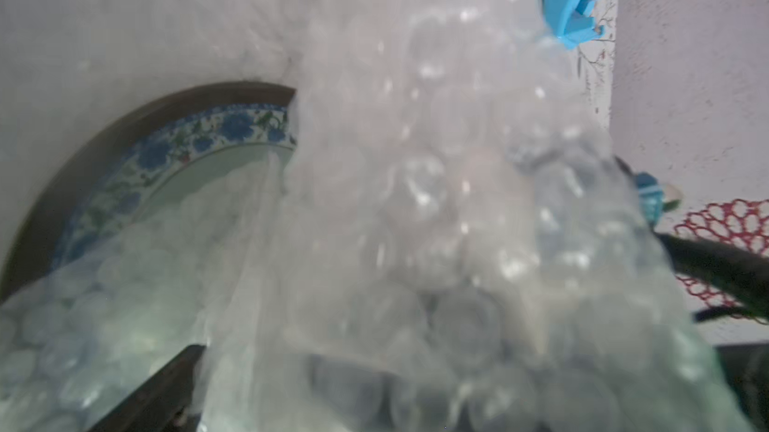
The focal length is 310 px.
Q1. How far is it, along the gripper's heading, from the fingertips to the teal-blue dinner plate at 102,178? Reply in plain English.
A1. 2.9 cm in the pointing direction.

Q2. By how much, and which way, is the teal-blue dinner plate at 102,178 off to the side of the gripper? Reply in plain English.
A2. 8.7 cm to the left, approximately.

